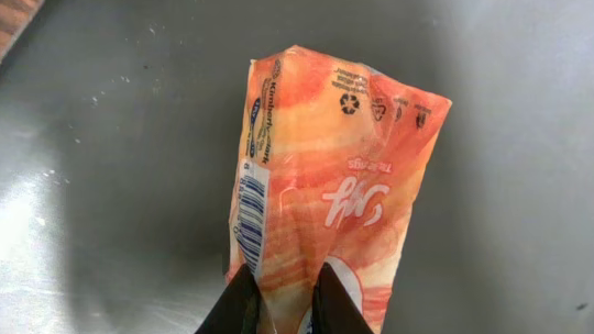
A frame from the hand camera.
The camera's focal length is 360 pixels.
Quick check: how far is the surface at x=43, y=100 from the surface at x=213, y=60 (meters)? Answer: 0.046 meters
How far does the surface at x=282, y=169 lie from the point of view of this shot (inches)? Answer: 2.9 inches
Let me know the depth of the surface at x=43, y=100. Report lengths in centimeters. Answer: 8.8 centimeters
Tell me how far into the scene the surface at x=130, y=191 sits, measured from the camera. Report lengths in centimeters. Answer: 9.8 centimeters
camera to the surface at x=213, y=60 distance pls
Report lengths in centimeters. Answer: 10.1 centimeters
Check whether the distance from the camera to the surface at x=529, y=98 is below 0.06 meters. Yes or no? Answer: no
